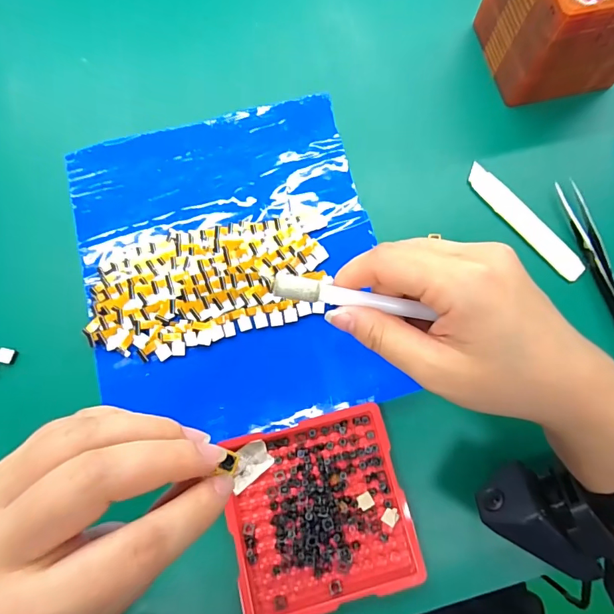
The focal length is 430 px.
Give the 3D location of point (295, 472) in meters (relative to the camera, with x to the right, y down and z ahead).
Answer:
(-0.006, 0.099, 0.250)

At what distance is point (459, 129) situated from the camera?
1.028ft

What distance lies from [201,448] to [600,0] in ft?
1.060

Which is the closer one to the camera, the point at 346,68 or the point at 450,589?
the point at 450,589

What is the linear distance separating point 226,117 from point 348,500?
0.275 meters

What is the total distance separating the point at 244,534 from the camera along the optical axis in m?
0.241

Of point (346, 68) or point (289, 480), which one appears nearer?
point (289, 480)

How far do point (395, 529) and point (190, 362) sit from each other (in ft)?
0.521

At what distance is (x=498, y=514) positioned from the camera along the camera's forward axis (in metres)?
0.202

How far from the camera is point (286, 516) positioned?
0.242 metres

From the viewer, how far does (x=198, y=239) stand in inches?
11.54

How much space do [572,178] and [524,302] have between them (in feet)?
0.636

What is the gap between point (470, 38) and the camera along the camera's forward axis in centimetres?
32.9

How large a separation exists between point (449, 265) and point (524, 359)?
47mm

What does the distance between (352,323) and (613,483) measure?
0.449 feet

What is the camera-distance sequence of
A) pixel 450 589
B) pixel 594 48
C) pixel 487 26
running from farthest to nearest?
pixel 487 26 → pixel 594 48 → pixel 450 589

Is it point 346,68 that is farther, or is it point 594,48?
point 346,68

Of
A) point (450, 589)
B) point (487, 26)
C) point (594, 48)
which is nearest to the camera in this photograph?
point (450, 589)

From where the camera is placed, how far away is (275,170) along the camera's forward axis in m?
0.307

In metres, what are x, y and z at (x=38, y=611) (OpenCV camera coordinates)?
(-0.075, 0.086, 0.121)

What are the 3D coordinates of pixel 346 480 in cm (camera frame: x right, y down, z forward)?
(2.4, 10.3, 24.7)

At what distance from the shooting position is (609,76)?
0.306 m

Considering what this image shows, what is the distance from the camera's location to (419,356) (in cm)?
17.7
